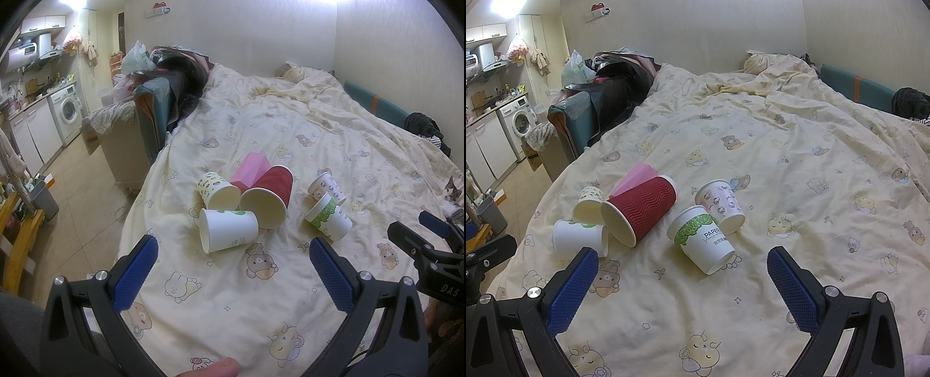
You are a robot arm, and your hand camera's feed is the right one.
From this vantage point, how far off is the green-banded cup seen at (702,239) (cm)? About 26.0 cm.
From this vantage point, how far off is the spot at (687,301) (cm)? About 23.7 cm.
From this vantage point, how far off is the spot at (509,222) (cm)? About 106.3 cm.
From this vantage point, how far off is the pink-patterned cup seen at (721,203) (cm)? About 31.5 cm.
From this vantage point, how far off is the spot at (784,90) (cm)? About 98.4 cm.
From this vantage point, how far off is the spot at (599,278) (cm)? About 26.6 cm.
